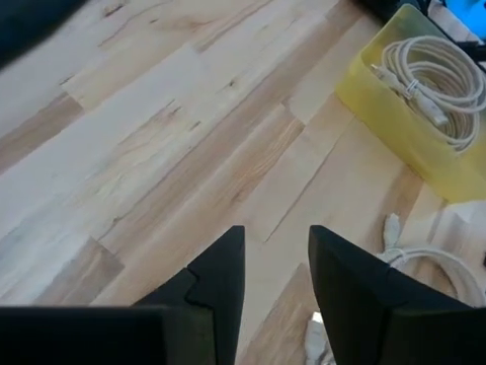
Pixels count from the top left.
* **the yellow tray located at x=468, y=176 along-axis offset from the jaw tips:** 29.8 cm
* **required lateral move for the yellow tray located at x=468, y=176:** right
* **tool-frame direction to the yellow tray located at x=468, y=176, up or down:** down
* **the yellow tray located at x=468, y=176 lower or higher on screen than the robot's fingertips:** higher
